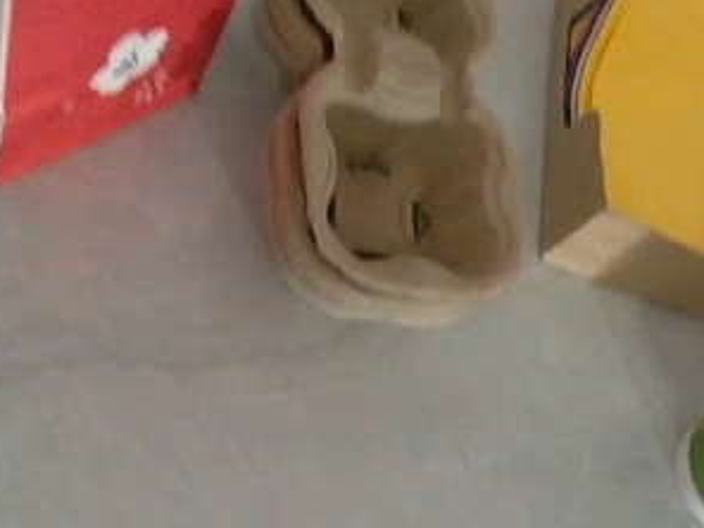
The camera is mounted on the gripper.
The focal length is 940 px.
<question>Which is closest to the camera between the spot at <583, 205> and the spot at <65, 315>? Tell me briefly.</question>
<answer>The spot at <65, 315>, it seems.</answer>
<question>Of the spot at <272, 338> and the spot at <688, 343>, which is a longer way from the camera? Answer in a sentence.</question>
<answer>The spot at <688, 343> is further away.</answer>
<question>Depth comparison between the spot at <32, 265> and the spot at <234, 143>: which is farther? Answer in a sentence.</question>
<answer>It would be the spot at <234, 143>.</answer>
